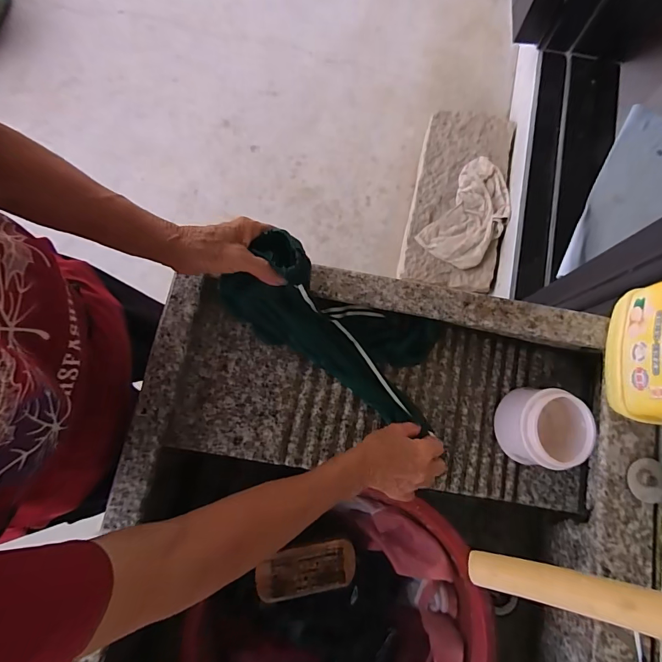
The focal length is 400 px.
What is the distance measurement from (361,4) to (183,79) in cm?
73.2

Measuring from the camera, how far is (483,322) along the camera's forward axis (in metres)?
0.471

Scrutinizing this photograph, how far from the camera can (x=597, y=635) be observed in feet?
1.354

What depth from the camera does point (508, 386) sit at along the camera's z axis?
546 mm

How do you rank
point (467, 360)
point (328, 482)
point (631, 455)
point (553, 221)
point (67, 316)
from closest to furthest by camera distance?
point (67, 316) < point (328, 482) < point (631, 455) < point (467, 360) < point (553, 221)

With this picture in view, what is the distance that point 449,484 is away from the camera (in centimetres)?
51.6

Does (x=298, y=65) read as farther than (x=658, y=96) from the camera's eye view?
Yes

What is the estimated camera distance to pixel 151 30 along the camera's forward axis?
57.29 inches

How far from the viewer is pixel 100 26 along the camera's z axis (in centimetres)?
151.1

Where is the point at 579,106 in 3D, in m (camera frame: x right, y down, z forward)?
(0.693, -0.624, 1.067)

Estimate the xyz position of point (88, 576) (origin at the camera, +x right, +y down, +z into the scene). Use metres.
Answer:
(-0.143, 0.146, 0.247)

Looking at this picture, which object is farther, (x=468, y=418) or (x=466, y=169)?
(x=466, y=169)

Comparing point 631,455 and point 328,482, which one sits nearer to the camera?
point 328,482

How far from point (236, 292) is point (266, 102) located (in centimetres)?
126.4

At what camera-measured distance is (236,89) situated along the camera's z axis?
1.428m

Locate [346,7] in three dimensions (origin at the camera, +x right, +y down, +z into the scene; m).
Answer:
(0.065, -1.217, 1.490)

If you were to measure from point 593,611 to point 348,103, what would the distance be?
59.24 inches

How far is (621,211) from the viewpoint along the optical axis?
100.6cm

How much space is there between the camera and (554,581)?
0.800 ft

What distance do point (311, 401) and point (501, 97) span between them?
133.6cm

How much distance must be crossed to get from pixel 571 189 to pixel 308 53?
1.041m

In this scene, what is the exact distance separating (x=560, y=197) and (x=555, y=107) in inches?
10.49

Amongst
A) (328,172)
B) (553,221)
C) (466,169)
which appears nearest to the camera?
(553,221)
